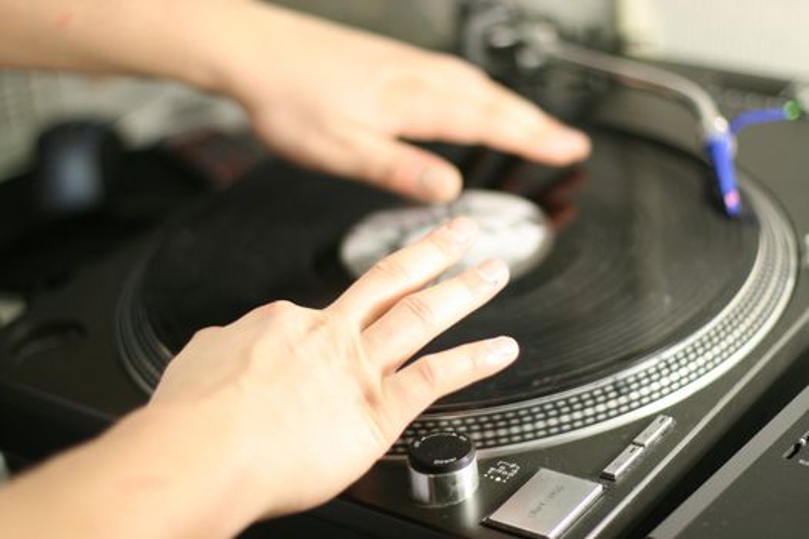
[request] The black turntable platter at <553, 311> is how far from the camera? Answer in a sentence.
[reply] The z-distance from the camera to the black turntable platter at <553, 311> is 90.5 cm.
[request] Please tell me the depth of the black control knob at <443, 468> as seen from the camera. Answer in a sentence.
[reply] Seen from the camera, the black control knob at <443, 468> lies at a depth of 79.5 cm.
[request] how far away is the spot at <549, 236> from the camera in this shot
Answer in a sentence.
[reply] The distance between the lens and the spot at <549, 236> is 98.2 cm.
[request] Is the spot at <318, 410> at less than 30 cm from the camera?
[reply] No.
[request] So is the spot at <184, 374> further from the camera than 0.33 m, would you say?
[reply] Yes.
